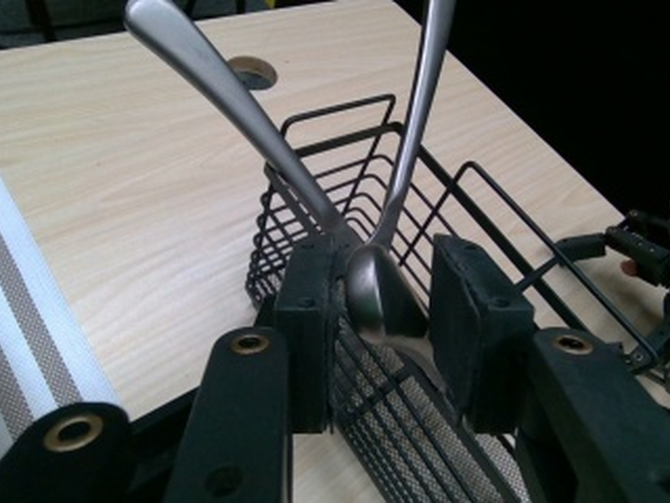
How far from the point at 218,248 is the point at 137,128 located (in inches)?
4.93

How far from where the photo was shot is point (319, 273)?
89mm

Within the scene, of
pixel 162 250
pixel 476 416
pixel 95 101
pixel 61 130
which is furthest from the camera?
pixel 95 101

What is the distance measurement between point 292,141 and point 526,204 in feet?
0.732

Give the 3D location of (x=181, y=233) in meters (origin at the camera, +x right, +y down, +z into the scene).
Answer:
(-0.106, -0.012, 0.316)

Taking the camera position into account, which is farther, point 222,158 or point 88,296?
point 222,158

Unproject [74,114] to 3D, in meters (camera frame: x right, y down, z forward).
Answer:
(-0.199, -0.105, 0.351)

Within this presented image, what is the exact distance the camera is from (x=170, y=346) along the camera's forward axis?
27.3 cm

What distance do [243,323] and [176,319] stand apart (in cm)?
4.1

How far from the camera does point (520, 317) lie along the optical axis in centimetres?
7.6

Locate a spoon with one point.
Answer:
(380, 283)

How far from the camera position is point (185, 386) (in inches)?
10.36

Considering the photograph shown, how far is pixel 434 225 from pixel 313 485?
0.220 m

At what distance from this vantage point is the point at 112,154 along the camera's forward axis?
1.110ft

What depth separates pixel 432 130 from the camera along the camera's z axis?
17.51 inches

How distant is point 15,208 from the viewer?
0.975 feet

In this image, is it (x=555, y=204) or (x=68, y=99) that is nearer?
(x=68, y=99)

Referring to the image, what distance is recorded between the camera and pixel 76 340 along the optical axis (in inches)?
10.33
